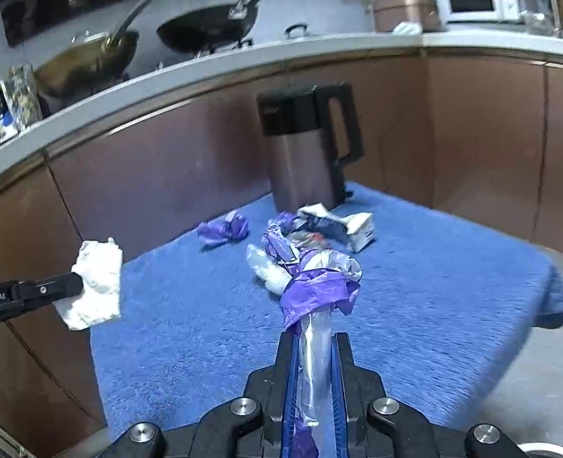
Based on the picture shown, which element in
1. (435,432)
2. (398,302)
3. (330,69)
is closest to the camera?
(435,432)

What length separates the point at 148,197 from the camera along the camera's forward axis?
0.63m

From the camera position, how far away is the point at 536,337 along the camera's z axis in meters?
0.70

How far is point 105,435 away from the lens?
26.88 inches

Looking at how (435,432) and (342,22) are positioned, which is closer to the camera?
(435,432)

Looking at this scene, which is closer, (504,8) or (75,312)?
(75,312)

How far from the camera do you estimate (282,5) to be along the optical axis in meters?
1.21

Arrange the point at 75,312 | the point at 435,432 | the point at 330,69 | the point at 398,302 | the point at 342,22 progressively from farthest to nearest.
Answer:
1. the point at 342,22
2. the point at 330,69
3. the point at 398,302
4. the point at 75,312
5. the point at 435,432

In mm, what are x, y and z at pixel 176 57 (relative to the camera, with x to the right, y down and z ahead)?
(-402, -641, 1062)

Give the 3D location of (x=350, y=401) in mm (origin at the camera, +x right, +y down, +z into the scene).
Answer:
(18, 46, 78)

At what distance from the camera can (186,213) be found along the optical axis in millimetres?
691

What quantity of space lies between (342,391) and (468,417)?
0.28m

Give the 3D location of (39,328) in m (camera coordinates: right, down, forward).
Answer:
(-0.535, 0.196, 0.548)

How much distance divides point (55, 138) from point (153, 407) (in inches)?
19.24

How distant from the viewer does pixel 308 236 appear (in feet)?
1.58

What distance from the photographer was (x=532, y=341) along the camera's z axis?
0.69 meters

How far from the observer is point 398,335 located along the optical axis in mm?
327

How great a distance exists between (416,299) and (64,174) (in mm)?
628

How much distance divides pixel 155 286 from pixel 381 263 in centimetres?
37.1

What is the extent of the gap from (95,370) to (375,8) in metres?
1.69

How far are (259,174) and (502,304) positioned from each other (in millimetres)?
588

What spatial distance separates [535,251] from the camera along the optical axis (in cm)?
37.6

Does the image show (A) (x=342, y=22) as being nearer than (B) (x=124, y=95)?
No
